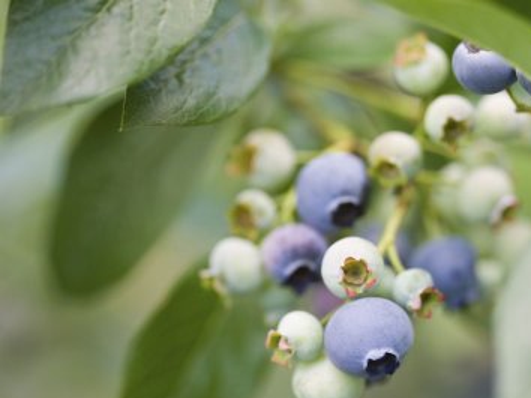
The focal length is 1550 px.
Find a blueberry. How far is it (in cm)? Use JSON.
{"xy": [368, 338], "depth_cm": 23.7}
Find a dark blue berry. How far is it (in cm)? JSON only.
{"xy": [332, 191], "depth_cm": 26.7}
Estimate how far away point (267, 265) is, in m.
0.268
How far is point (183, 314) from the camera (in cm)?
30.3
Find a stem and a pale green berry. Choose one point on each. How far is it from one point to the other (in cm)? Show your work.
Stem: at (395, 226), depth ≈ 26.8 cm
Pale green berry: at (324, 391), depth ≈ 24.7 cm
Difference in the image plane ≈ 2.9 cm
Depth difference = 26.8 − 24.7 = 2.1 cm
Total distance = √(difference in the image plane² + depth difference²) = √(2.9² + 2.1²) = 3.6 cm
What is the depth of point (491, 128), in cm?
28.0
